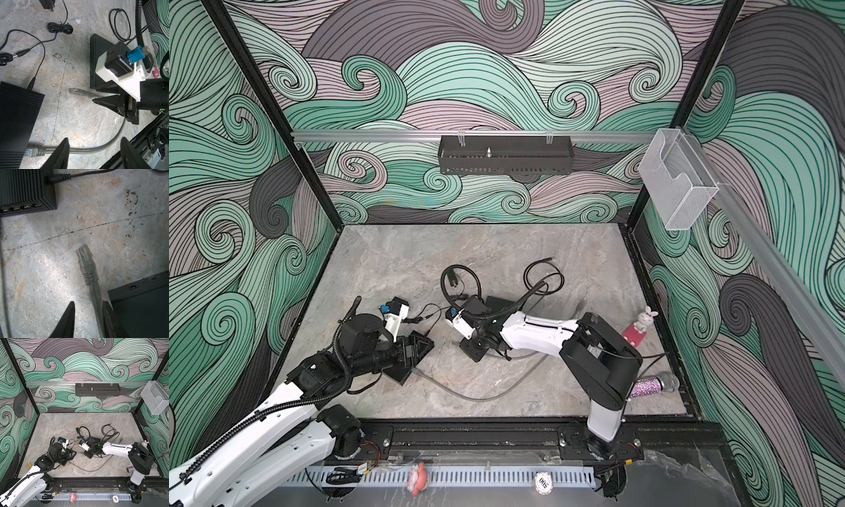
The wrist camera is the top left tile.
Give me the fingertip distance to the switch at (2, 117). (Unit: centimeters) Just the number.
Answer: 14.5
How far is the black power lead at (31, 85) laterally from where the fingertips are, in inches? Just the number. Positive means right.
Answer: -4.6
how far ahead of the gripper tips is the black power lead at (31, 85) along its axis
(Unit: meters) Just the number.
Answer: 0.099
